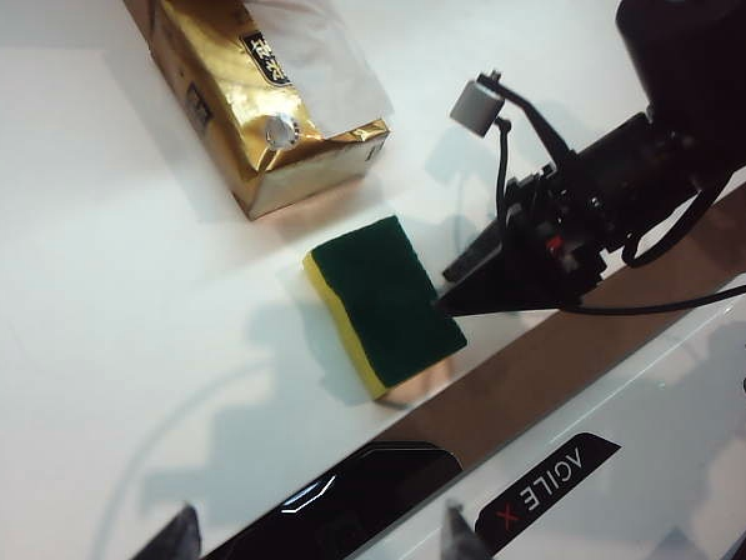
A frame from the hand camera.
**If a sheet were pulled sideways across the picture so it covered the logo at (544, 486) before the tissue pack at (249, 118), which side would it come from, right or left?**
right

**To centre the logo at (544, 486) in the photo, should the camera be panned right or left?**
right

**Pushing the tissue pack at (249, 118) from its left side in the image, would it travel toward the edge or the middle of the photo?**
the middle

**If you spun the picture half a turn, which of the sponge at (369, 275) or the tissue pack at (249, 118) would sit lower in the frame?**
the tissue pack

